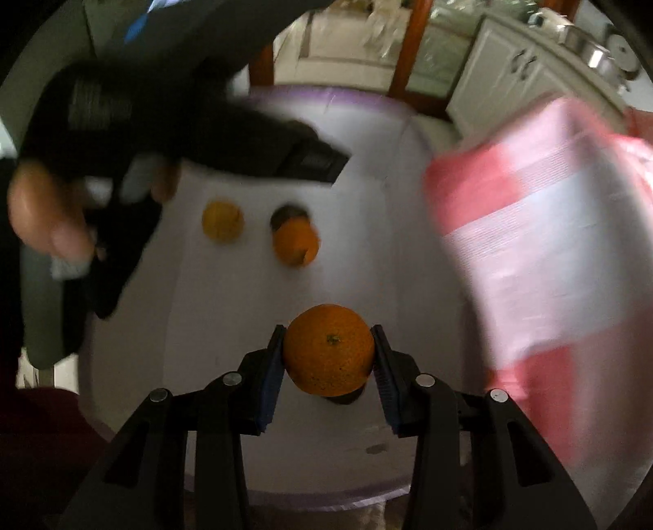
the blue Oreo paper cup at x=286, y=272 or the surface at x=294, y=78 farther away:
No blue Oreo paper cup in this image.
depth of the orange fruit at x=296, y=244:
229 mm.
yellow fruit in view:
True.
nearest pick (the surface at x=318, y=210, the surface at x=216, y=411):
The surface at x=216, y=411.
